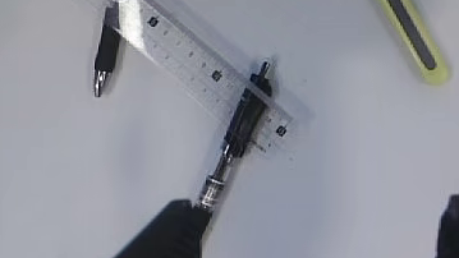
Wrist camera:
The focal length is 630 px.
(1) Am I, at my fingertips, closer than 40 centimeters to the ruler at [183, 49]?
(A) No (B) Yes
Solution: B
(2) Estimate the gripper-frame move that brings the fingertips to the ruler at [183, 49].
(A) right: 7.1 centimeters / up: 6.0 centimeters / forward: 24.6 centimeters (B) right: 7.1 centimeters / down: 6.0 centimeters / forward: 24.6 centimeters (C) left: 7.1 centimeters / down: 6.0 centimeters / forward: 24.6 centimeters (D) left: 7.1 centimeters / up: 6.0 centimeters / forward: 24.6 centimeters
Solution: C
